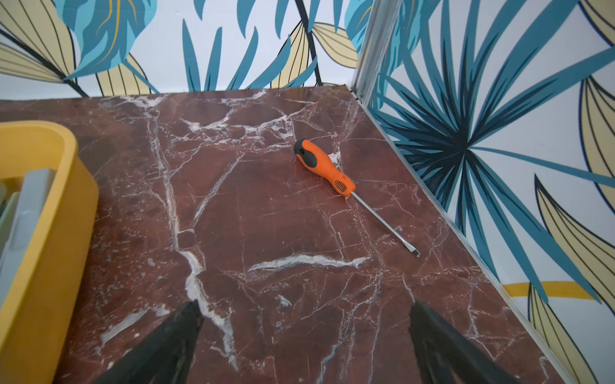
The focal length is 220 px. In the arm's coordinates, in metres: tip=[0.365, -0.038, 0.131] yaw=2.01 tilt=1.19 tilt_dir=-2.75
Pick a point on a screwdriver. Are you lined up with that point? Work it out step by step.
Screwdriver: pixel (324, 170)
Where the gripper would land if lowered vertically: (288, 351)
Error right in the picture ≈ 0.037 m
Error up in the picture ≈ 0.182 m
Picture right, in the arm's axes = (cos(yaw), sin(yaw)) = (cos(2.01), sin(2.01)) = (-0.425, 0.905)
Picture up, in the arm's axes = (-sin(yaw), cos(yaw)) = (-0.905, -0.425)
Move = error right × picture right + error up × picture up = 0.037 × (-0.425, 0.905) + 0.182 × (-0.905, -0.425) = (-0.180, -0.044) m
New position = tip + move = (0.365, -0.038) + (-0.180, -0.044) = (0.185, -0.082) m
Distance to move = √((-0.180)² + (-0.044)²) = 0.185 m
Lined up (within 0.02 m)? 0.185 ≥ 0.02, so no
